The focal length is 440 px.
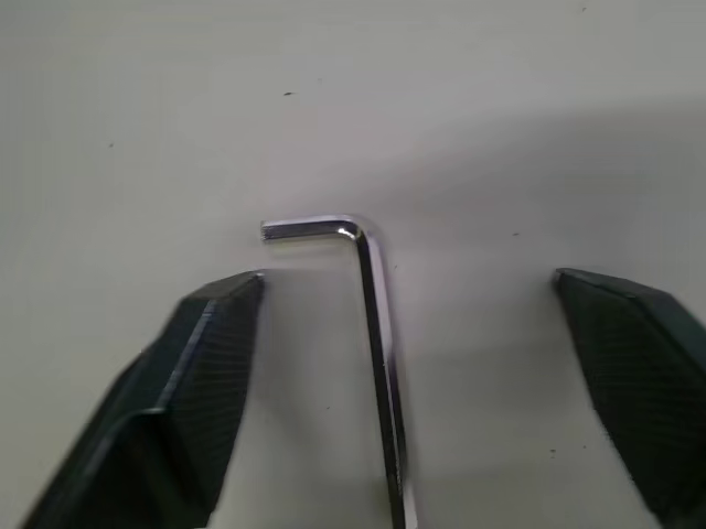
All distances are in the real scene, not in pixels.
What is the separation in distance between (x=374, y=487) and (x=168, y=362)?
6.2 cm

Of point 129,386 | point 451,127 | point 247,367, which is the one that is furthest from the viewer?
point 451,127

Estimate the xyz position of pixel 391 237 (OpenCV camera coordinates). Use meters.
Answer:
(0.011, -0.007, 0.111)

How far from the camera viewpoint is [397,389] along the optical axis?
10.4cm

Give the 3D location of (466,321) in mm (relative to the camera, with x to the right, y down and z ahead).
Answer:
(29, 14, 107)

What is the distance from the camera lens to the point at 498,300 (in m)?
0.109

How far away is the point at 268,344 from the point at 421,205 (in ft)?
0.172

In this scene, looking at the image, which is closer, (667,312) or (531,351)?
(667,312)

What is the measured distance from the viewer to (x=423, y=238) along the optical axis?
0.110 metres

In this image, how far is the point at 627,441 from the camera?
0.075 metres

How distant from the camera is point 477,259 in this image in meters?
0.109

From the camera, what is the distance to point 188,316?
0.231ft

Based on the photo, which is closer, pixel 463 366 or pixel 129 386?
pixel 129 386

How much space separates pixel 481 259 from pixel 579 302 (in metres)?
0.027

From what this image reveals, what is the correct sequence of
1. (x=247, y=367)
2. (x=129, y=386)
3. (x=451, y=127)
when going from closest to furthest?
(x=129, y=386) < (x=247, y=367) < (x=451, y=127)

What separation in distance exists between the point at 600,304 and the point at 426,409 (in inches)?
1.77

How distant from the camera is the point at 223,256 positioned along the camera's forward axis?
0.363 ft

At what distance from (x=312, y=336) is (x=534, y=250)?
6.0 cm

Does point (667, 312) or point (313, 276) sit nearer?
point (667, 312)

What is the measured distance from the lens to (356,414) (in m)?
0.104

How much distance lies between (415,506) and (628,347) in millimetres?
58

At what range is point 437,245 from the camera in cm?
11.0

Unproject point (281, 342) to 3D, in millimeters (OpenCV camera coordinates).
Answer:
(-16, 19, 108)
